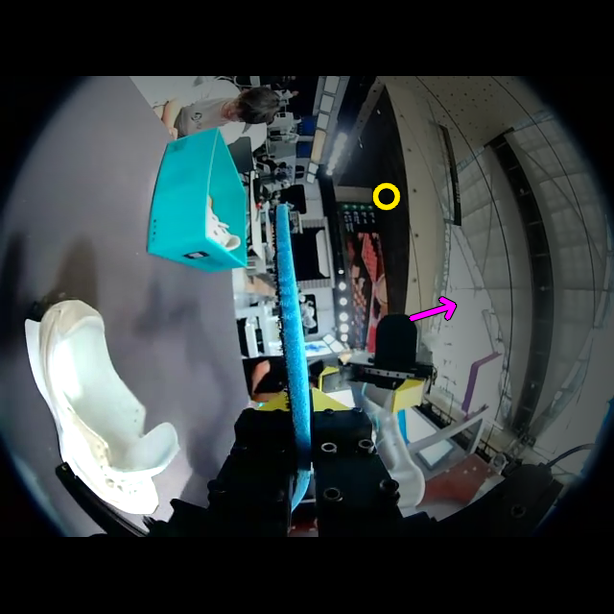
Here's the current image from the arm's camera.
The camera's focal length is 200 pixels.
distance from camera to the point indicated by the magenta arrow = 4.55 m
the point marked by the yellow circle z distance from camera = 5.77 m
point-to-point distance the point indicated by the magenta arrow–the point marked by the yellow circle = 4.17 m
